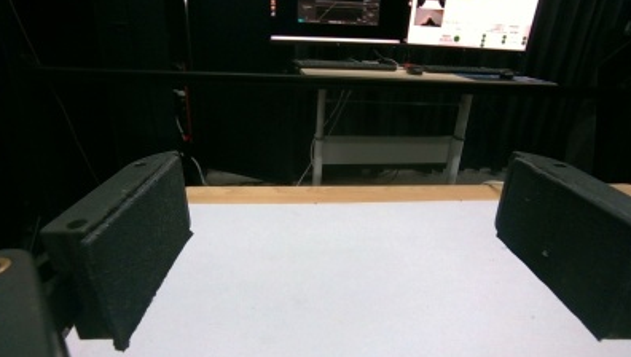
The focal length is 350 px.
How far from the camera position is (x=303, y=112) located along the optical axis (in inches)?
78.52

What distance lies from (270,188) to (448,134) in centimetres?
203.7

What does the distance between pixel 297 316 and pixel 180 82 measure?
3.029 ft

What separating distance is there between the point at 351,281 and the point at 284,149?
1.660 m

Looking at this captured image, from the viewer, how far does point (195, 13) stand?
1845mm

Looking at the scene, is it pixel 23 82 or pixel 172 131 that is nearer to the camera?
pixel 23 82

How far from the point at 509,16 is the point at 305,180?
1331 mm

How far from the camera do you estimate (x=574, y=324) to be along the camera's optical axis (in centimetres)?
26.9

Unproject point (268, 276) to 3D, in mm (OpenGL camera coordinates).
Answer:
(-42, -88, -312)

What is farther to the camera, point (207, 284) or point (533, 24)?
point (533, 24)

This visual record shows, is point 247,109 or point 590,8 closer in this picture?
point 247,109

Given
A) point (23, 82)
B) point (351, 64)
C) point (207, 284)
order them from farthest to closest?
point (351, 64)
point (23, 82)
point (207, 284)

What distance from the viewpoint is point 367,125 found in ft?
7.408

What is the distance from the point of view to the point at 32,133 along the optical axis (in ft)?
3.347

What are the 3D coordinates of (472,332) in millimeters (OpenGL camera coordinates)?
(119, -116, -259)

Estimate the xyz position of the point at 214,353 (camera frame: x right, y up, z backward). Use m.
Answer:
(-0.069, -0.119, -0.233)

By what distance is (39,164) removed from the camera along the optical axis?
1.043m

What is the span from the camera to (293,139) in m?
2.041

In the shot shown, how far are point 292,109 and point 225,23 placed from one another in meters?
0.569

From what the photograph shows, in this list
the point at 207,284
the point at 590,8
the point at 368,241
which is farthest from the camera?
the point at 590,8

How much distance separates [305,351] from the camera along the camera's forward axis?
0.237 metres

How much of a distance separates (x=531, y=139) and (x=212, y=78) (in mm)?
2413

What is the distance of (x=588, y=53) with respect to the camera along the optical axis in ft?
7.921
